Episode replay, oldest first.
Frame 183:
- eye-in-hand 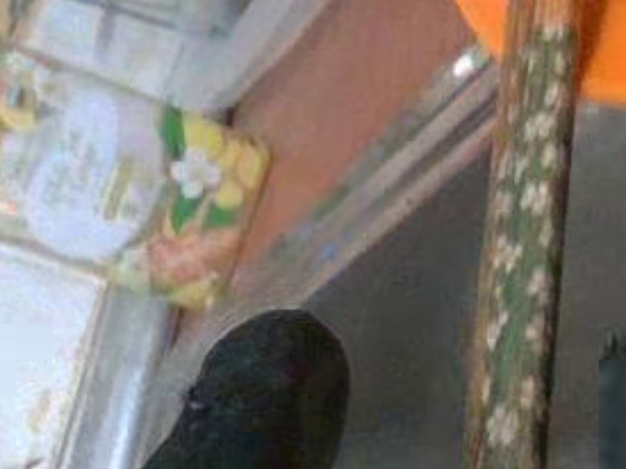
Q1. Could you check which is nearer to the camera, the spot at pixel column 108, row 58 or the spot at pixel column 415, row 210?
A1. the spot at pixel column 415, row 210

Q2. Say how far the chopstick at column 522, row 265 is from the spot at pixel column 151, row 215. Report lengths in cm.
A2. approximately 27.8 cm

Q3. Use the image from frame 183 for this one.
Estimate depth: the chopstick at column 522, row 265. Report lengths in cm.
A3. approximately 10.5 cm

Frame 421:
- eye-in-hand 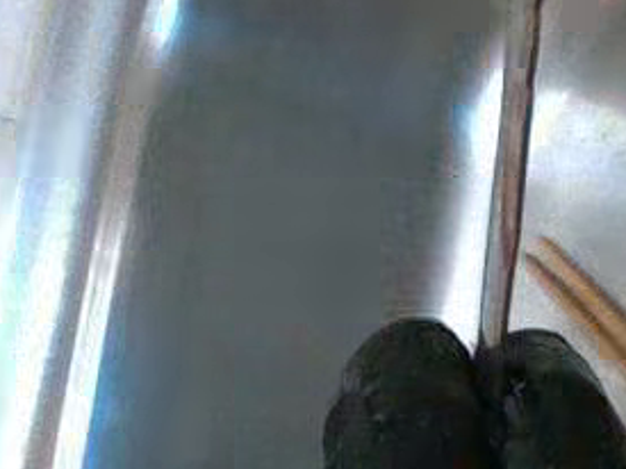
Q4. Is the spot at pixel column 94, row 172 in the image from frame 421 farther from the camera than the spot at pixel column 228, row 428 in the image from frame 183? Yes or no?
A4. yes

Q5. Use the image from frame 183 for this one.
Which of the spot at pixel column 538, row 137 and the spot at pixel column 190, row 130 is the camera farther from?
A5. the spot at pixel column 190, row 130

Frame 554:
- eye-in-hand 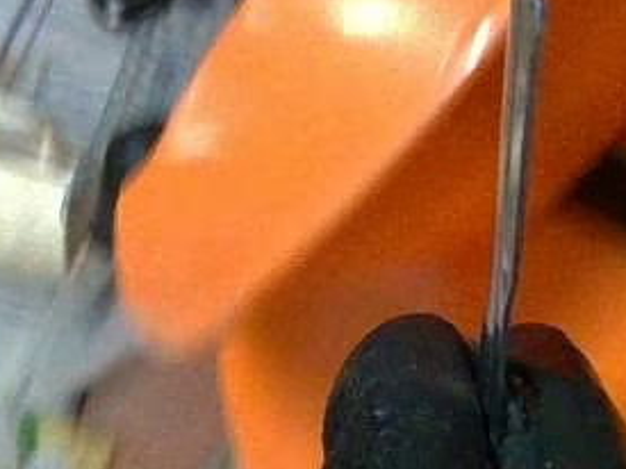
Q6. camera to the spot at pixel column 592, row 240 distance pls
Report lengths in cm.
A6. approximately 17.2 cm

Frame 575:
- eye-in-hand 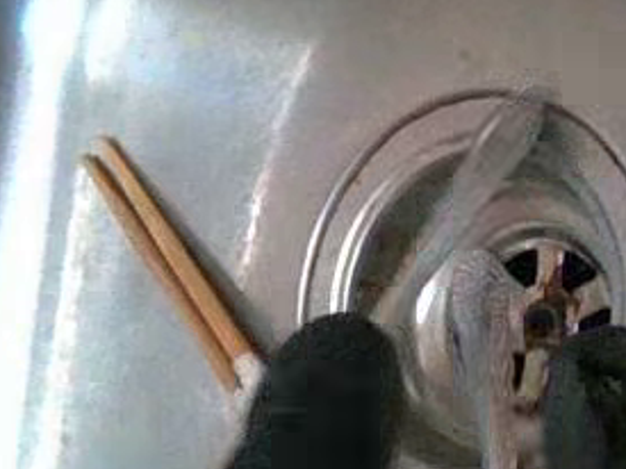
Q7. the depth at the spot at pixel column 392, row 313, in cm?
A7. approximately 24.4 cm

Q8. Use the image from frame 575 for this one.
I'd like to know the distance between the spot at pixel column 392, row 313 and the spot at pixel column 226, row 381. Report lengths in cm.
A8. approximately 5.5 cm

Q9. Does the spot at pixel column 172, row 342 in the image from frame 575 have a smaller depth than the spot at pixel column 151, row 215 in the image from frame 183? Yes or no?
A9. yes

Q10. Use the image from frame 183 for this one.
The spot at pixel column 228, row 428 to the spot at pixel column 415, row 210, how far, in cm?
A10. approximately 16.1 cm

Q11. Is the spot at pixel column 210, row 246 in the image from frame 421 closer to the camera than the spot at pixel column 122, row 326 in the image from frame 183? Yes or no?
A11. yes

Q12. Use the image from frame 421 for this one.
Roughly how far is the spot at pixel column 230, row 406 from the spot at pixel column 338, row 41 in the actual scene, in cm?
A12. approximately 14.2 cm

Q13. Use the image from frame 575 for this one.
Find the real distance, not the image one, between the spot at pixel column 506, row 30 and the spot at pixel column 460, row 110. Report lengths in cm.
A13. approximately 2.3 cm

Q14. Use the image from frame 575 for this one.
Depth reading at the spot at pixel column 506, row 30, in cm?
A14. approximately 22.7 cm

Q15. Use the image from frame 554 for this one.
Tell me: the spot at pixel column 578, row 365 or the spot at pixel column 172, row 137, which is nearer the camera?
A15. the spot at pixel column 578, row 365

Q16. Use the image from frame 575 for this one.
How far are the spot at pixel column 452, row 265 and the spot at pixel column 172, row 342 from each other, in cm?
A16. approximately 9.9 cm

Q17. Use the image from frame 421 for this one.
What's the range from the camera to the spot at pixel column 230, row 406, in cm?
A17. approximately 34.2 cm

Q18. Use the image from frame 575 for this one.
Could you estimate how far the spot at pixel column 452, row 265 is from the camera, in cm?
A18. approximately 23.3 cm

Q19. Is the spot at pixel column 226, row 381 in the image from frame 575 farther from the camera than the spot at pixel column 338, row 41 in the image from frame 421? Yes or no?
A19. no

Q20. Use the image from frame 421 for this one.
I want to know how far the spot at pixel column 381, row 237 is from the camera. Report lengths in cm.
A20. approximately 36.5 cm

